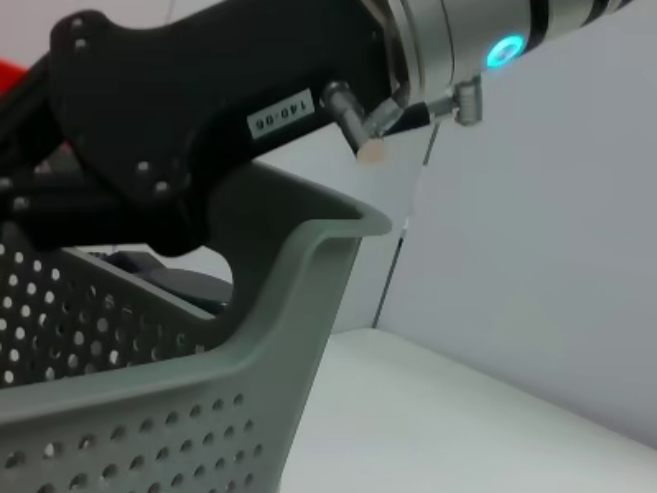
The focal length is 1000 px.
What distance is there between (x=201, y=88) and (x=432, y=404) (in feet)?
1.745

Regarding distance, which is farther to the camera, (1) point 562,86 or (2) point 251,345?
(1) point 562,86

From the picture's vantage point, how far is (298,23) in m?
0.295

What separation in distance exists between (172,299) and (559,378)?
580 mm

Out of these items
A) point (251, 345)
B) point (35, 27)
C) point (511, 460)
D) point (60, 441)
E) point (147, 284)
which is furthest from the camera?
point (511, 460)

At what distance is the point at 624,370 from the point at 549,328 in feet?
0.245

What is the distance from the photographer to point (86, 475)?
0.755 ft

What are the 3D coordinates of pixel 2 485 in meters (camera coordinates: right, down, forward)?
(-0.068, 0.050, 0.208)

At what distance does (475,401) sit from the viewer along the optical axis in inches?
32.46

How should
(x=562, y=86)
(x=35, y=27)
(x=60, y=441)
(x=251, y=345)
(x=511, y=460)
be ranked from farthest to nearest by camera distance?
(x=562, y=86)
(x=511, y=460)
(x=35, y=27)
(x=251, y=345)
(x=60, y=441)

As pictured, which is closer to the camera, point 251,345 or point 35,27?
point 251,345

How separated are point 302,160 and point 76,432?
1.820 ft

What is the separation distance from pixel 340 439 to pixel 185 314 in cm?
29.0

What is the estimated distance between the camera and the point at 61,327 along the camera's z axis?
0.419m

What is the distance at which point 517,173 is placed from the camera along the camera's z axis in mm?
907

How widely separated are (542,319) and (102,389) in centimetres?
72.9

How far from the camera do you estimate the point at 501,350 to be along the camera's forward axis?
36.28 inches

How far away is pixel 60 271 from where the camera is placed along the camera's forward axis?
1.369ft

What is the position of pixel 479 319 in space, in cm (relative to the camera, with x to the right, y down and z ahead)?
(14.1, 6.7, 92.8)

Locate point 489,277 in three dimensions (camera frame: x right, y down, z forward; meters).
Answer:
(0.149, 0.029, 0.923)

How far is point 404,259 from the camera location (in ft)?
3.141

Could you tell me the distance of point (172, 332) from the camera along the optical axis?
1.284 feet

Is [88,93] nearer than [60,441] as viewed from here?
No
